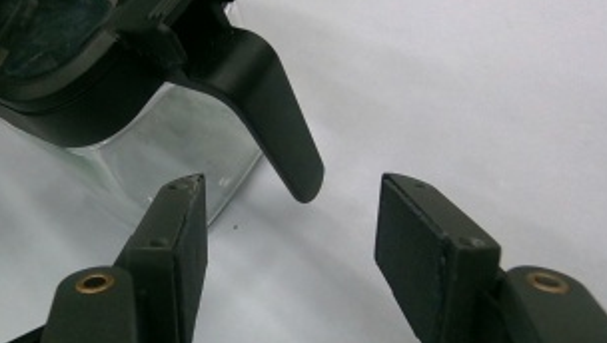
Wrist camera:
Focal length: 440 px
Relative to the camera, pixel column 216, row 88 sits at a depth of 10 cm.
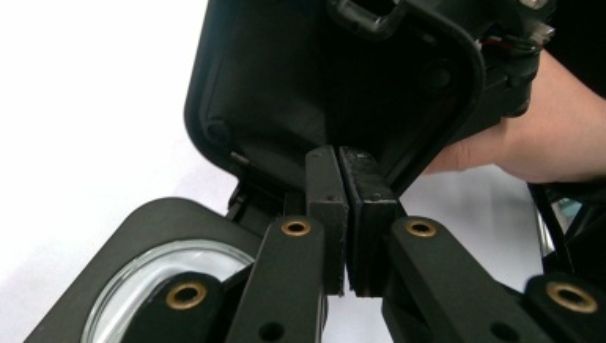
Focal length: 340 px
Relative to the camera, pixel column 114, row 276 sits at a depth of 10 cm.
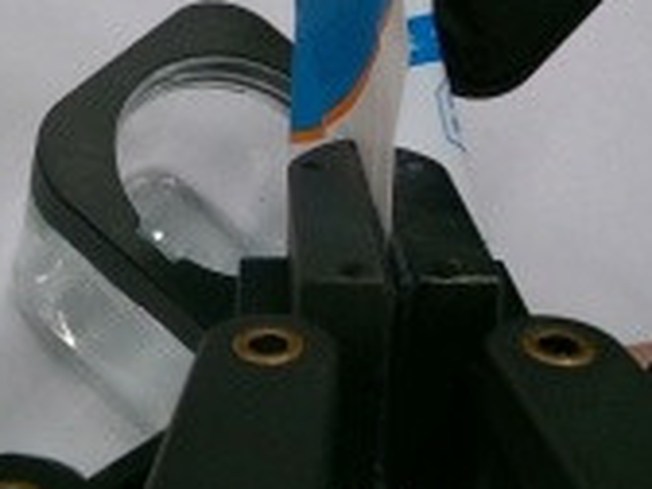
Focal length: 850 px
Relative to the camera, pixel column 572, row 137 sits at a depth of 35 cm.
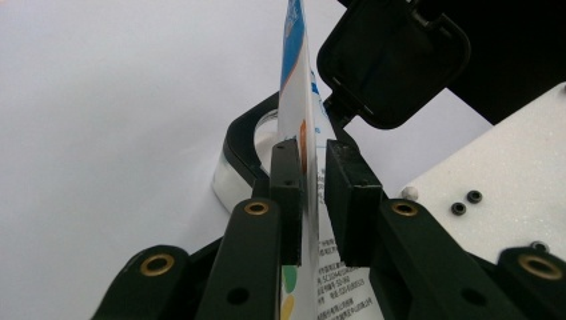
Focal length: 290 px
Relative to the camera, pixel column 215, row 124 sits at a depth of 26 cm.
